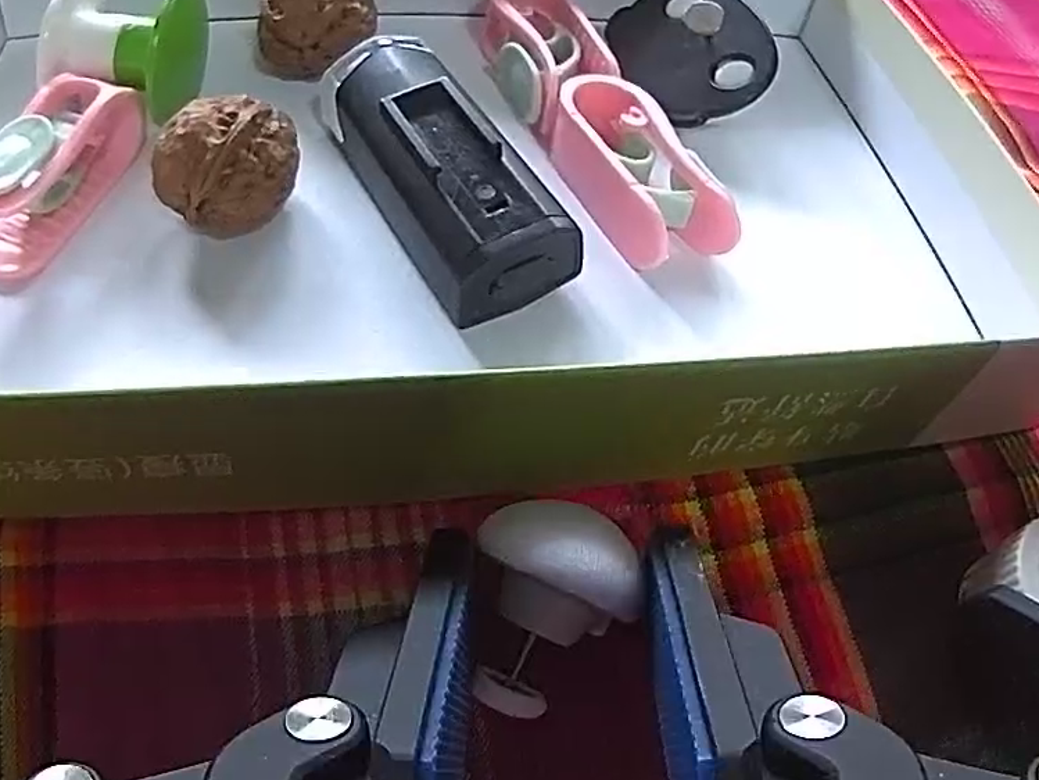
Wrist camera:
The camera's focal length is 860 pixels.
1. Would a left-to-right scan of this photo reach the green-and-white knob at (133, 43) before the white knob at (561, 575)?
yes
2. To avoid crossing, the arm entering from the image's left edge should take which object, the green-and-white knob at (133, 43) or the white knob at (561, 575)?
the green-and-white knob
